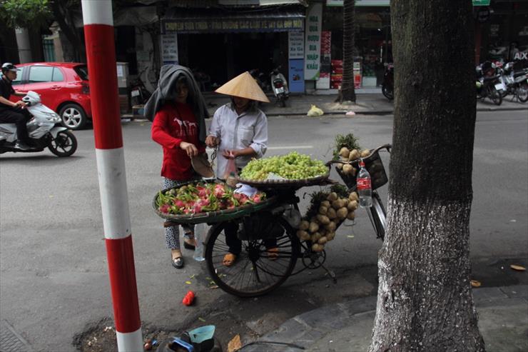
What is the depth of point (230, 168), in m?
4.19
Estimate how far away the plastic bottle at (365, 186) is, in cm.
379.9
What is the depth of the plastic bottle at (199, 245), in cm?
409.0
